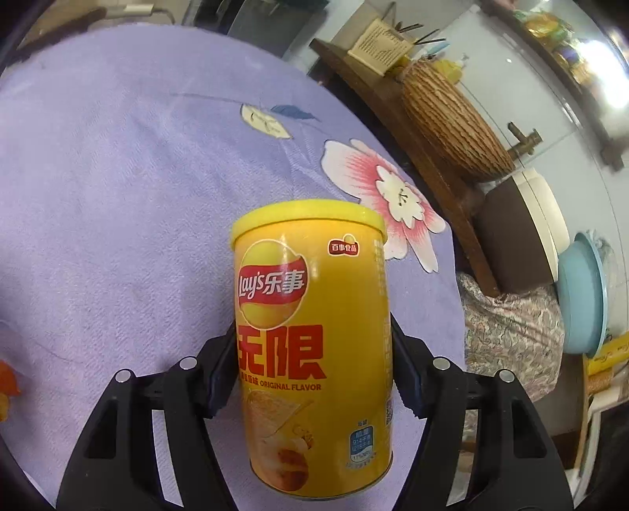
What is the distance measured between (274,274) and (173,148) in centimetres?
13.0

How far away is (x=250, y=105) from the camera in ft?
0.584

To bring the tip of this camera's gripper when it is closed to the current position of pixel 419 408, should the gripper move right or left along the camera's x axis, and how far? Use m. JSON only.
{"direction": "right", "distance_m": 0.030}

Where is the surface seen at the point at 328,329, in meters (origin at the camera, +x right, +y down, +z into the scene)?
(0.003, 0.020, 0.063)

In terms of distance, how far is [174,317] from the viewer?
0.106 m

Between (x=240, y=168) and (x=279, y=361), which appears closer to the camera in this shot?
(x=279, y=361)

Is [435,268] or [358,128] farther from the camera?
[358,128]

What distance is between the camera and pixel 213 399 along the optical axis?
2.36 inches

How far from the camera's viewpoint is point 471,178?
0.476 metres

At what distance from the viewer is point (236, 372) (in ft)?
0.260

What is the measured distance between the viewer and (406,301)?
0.598 feet

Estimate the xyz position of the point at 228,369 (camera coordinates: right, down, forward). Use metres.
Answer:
(-0.031, 0.041, 0.074)

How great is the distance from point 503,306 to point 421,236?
1.097ft

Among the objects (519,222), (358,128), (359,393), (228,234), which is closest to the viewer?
(359,393)

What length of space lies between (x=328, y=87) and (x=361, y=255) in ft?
2.173

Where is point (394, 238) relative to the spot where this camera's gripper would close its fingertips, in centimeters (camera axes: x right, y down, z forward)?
(6.5, -5.0, 6.7)

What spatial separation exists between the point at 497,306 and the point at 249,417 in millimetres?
497

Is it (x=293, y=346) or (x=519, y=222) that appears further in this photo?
(x=519, y=222)

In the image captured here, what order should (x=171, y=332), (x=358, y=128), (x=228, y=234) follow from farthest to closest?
(x=358, y=128)
(x=228, y=234)
(x=171, y=332)

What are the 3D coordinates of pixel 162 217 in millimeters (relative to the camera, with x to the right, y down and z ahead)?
(-88, -21, 117)

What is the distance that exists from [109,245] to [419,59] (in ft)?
2.185

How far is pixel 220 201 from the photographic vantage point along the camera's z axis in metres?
0.137

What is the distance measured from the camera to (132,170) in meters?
0.113

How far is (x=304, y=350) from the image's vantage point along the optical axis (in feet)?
0.201

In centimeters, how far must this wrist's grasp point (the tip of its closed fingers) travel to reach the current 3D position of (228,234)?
7.1

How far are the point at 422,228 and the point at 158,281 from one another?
0.230m

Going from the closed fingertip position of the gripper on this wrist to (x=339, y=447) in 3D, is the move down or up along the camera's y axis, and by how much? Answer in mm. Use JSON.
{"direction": "down", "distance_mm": 21}
